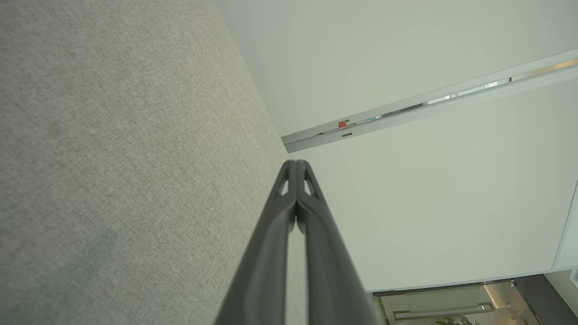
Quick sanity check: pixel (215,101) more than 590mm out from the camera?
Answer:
No
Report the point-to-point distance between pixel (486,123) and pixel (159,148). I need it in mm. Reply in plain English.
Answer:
Pixel (486,123) and pixel (159,148) are 892mm apart.
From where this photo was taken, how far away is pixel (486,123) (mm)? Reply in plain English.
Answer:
The z-distance from the camera to pixel (486,123) is 680mm.
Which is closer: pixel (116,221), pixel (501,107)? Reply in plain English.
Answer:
When pixel (116,221) and pixel (501,107) are compared by distance to the camera, the closer is pixel (116,221).
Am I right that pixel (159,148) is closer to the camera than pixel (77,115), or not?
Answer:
No
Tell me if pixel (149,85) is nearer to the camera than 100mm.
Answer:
No
